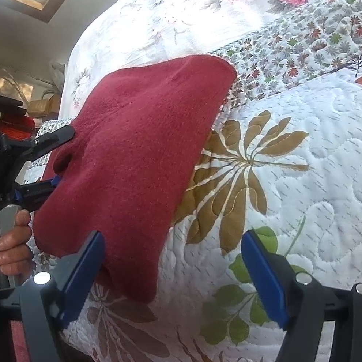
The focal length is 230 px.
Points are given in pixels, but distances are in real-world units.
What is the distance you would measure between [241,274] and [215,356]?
79 mm

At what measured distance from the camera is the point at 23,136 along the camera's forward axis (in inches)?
76.09

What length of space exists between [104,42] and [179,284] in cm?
108.2

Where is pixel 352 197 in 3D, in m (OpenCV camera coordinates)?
(0.105, 0.011, 0.108)

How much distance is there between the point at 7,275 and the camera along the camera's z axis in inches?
6.49

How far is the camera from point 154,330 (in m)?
0.18

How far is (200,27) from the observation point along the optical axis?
1.627 ft

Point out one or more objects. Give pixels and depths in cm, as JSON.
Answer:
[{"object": "flowery quilt", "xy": [336, 193], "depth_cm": 11.5}]

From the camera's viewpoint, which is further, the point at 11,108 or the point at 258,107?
the point at 11,108

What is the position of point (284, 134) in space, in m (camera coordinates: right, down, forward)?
(0.077, -0.034, 0.151)

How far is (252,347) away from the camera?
125mm

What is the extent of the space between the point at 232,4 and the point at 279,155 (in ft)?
1.79

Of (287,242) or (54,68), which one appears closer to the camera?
(287,242)

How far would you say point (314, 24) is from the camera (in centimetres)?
17.9

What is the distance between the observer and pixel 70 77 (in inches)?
40.94

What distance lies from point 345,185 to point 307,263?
2.14 inches

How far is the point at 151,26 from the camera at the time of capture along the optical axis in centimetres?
65.1

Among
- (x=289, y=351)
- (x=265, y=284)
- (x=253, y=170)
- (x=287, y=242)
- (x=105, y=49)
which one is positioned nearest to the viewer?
(x=289, y=351)
